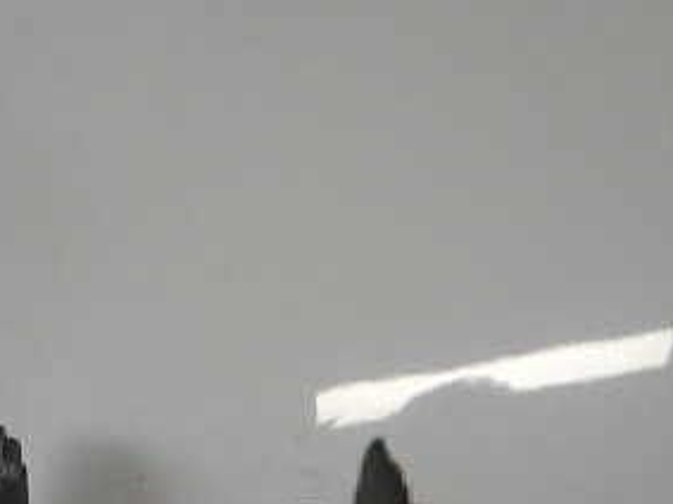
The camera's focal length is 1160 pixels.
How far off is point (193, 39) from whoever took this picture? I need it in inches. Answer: 16.6
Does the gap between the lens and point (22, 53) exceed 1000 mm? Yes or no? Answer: No.
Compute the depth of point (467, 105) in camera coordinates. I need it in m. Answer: 0.425
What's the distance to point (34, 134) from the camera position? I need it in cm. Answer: 41.1
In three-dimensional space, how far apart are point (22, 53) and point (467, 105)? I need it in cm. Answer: 15.8
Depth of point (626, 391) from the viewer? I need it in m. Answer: 0.408
